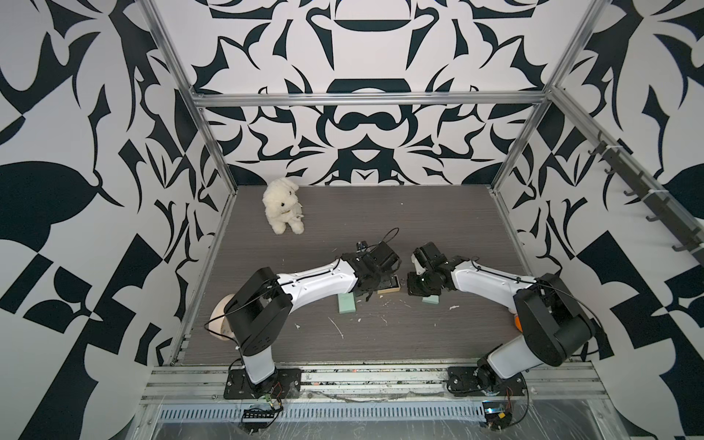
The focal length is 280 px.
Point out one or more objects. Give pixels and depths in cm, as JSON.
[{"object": "white plush bunny", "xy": [282, 206], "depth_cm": 94.4}]
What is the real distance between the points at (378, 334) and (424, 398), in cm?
20.0
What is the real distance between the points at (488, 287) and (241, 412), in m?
0.687
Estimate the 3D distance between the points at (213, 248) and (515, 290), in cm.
103.3
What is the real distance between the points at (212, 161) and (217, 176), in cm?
7.5
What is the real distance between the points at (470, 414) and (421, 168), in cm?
87.0
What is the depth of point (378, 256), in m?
0.682
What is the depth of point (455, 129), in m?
1.057
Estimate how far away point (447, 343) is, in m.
0.828
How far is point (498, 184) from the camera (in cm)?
124.2
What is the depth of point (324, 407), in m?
0.724
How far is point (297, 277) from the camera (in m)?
0.516
